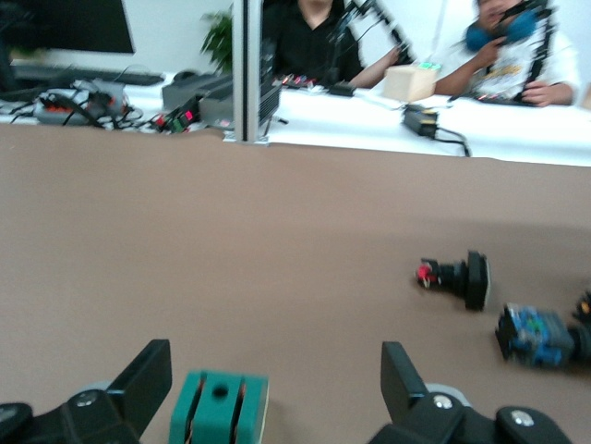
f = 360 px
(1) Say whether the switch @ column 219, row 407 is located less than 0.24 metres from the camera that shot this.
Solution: Yes
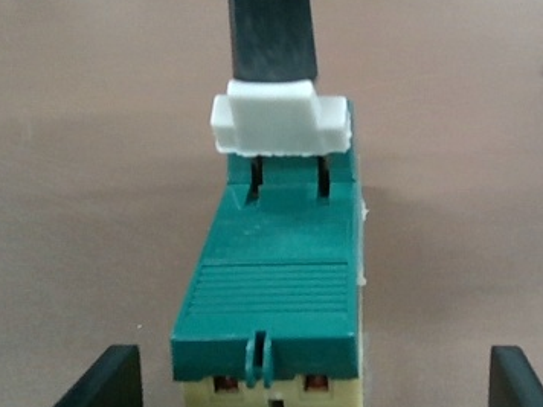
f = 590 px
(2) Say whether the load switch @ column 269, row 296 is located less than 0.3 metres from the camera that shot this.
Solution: Yes
